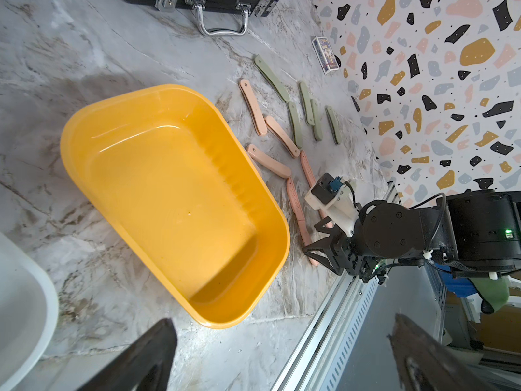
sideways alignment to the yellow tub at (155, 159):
left by 0.157 m
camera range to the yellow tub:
0.270 m
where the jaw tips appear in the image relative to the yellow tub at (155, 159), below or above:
below
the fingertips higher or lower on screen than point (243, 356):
higher
